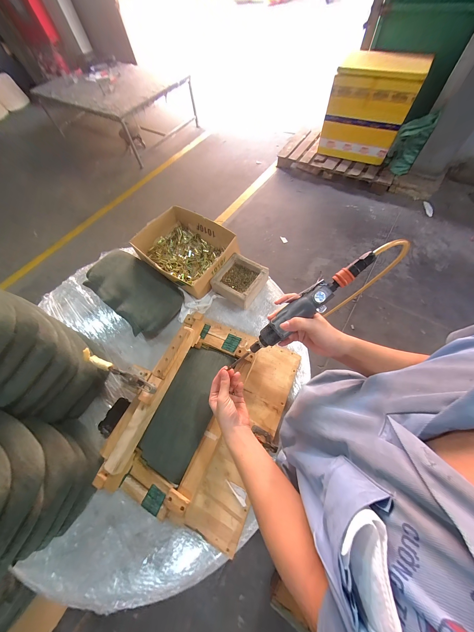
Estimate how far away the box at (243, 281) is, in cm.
82.1
